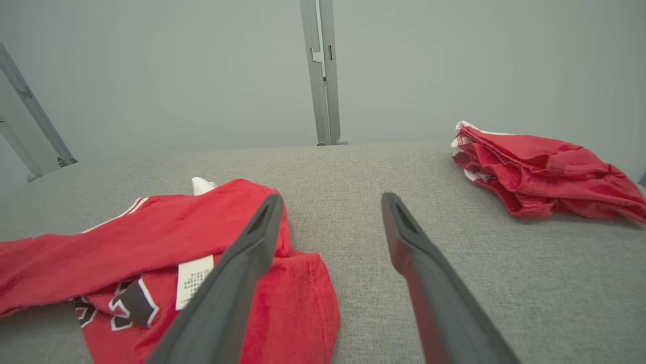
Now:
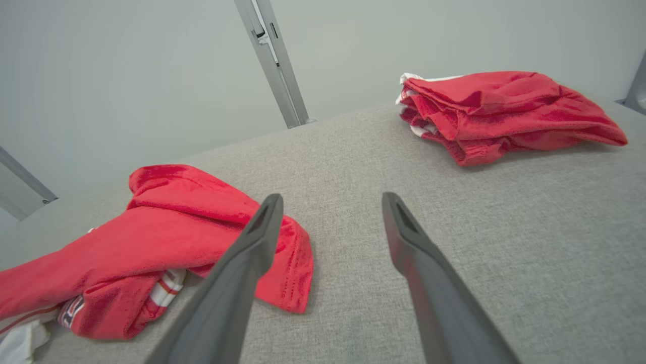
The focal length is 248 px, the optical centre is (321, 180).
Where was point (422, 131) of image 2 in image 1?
[474, 177]
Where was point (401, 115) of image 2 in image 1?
[454, 157]
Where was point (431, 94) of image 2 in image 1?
[493, 146]
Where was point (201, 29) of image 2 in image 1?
[265, 36]
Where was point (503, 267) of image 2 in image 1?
[555, 313]
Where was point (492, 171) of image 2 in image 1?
[541, 227]
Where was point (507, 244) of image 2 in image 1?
[558, 294]
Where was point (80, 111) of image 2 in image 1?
[125, 83]
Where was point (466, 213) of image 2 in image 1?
[519, 260]
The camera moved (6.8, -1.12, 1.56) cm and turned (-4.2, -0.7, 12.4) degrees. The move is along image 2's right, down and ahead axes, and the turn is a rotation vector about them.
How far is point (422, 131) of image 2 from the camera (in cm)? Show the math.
In image 1: (474, 177)
Lens distortion: small
Without the rotation = (474, 177) rotated by (4.2, 0.7, -12.4) degrees = (473, 125)
Disparity in x = 473 - 422 = 51 px
Pixels from centre = 473 - 321 = 152 px
Depth = (focal length * move right - pixels from centre * move ahead) / disparity = (248 * 6.8 - 152 * 1.56) / 51 = (1686.4 - 237.12) / 51 = 1449.28 / 51 = 28.4 cm
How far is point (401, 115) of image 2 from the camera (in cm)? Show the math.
In image 1: (454, 157)
Lens distortion: small
Without the rotation = (454, 157) rotated by (4.2, 0.7, -12.4) degrees = (450, 109)
Disparity in x = 450 - 401 = 49 px
Pixels from centre = 450 - 321 = 129 px
Depth = (focal length * move right - pixels from centre * move ahead) / disparity = (248 * 6.8 - 129 * 1.56) / 49 = (1686.4 - 201.24) / 49 = 1485.16 / 49 = 30.3 cm
